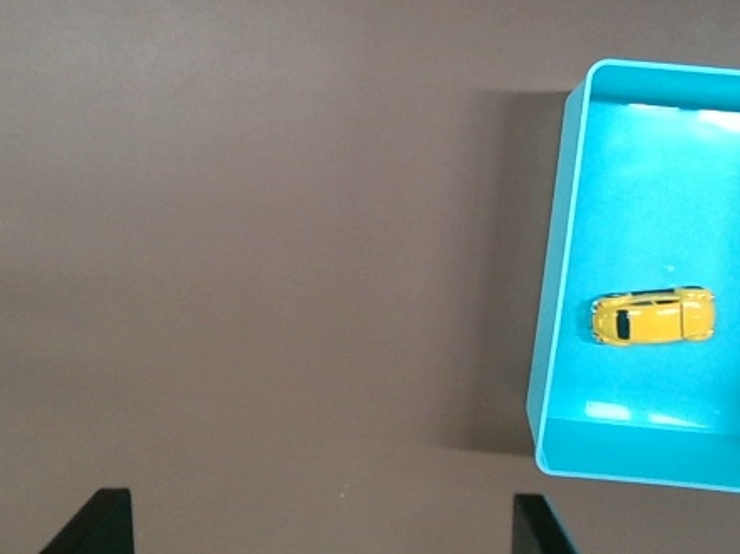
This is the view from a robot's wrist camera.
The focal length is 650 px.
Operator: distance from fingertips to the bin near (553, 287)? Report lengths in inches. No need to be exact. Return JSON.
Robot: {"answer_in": 16}
